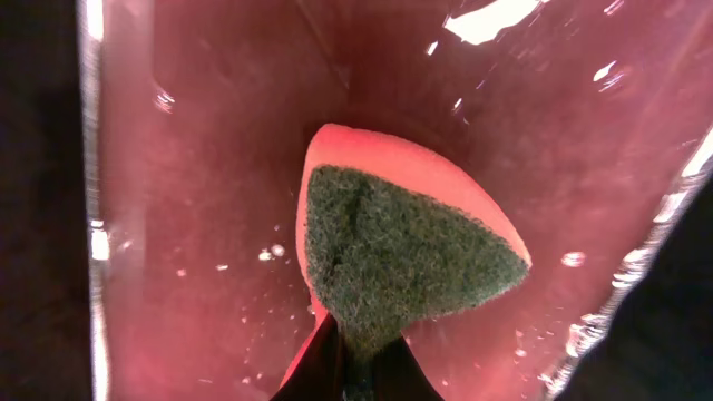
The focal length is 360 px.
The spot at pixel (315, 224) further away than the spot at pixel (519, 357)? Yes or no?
No
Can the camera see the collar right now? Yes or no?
No
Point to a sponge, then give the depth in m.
(402, 241), 0.077 m
